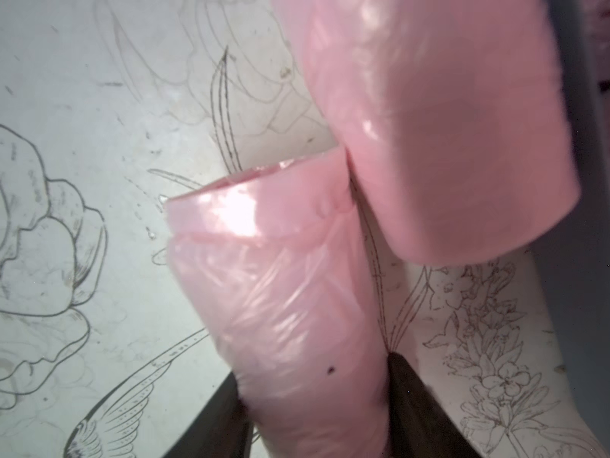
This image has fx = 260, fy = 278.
**Question:** Depth of the spot at pixel x=177, y=416 from the viewer? Report lengths in inches. Answer in JSON.
**Answer:** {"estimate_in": 5.2}

**Question:** Find the depth of the spot at pixel x=60, y=380. Report lengths in inches. Answer in JSON.
**Answer:** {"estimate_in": 5.0}

**Question:** From this vantage point, how far off is the spot at pixel x=46, y=387? Report lengths in inches. Answer in JSON.
**Answer:** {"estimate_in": 5.0}

**Question:** Give the depth of the spot at pixel x=474, y=441 relative to the camera. Report lengths in inches. Answer in JSON.
**Answer:** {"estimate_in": 5.3}

**Question:** How far apart, point to point, are the spot at pixel x=46, y=387 and the spot at pixel x=524, y=361? Report lengths in inches. Answer in JSON.
**Answer:** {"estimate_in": 8.9}

**Question:** Say the depth of the spot at pixel x=524, y=361. Report lengths in inches. Answer in JSON.
**Answer:** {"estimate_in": 4.7}

